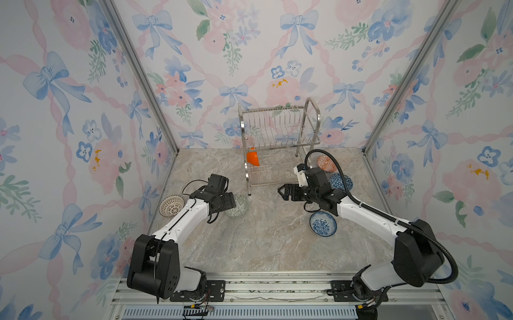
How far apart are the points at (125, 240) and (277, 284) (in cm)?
63.4
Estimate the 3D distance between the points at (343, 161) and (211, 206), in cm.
86.1
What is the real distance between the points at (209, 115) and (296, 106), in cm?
46.5
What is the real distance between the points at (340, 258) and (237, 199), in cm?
52.0
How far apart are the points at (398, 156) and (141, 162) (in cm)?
122.5
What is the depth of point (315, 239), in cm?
88.3
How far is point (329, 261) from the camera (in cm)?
82.9
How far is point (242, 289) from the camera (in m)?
0.774
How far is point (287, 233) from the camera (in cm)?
90.3
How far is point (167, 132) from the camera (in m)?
1.120
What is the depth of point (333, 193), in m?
0.636
